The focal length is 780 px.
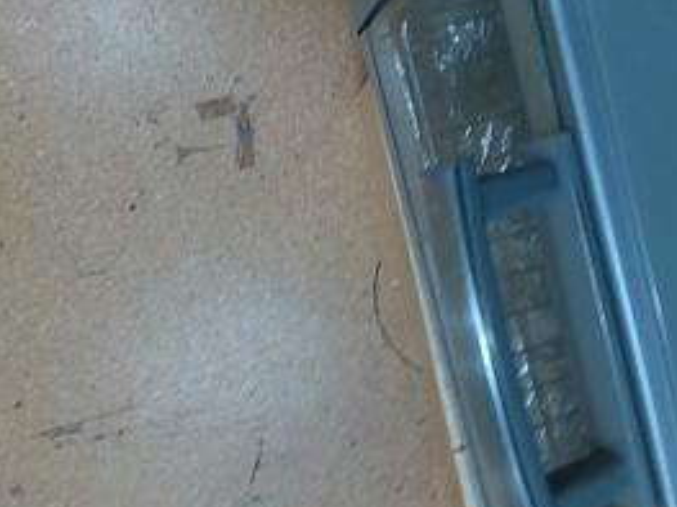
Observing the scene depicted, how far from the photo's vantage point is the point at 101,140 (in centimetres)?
47.7

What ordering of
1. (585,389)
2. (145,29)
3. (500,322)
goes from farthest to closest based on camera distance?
(145,29), (585,389), (500,322)

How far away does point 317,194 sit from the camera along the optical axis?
0.49 m

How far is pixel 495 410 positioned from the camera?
0.24 metres

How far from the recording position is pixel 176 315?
488 mm

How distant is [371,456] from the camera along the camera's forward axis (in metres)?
0.50

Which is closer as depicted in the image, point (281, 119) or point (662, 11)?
point (662, 11)

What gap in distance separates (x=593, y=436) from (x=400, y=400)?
9.07 inches

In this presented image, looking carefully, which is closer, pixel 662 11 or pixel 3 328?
pixel 662 11

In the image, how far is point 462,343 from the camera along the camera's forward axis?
0.25 meters

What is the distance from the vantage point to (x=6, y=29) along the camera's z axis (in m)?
0.47

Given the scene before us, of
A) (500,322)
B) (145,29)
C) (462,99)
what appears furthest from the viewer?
(145,29)

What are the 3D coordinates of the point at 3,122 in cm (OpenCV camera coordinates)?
(-19.5, -7.7, 47.2)

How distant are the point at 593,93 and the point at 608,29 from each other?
0.82 inches

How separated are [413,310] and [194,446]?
160 mm

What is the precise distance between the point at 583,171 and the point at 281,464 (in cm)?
31.6

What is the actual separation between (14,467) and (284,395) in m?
0.17

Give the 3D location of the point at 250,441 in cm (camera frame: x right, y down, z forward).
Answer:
(-5.5, 11.8, 49.7)

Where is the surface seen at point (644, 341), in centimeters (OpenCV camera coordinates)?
(10.1, 2.9, 25.6)

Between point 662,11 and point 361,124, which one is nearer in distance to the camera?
point 662,11

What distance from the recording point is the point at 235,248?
488 mm

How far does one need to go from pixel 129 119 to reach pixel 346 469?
0.25 meters

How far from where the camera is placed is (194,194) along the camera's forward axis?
484 millimetres
